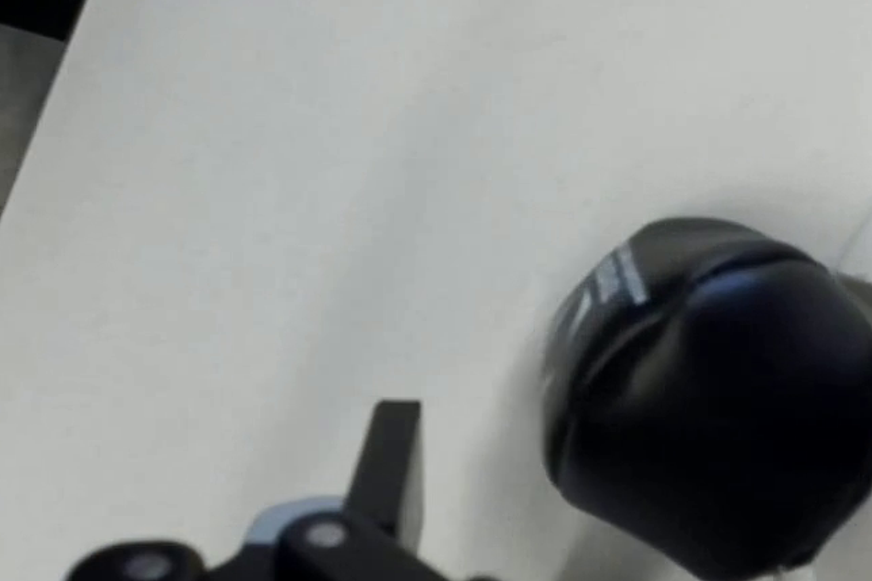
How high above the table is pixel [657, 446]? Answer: 0.047 m
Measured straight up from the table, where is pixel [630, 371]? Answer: 0.045 m
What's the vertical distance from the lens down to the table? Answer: 0.191 m
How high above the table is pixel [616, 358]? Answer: 0.044 m
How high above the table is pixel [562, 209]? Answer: 0.000 m
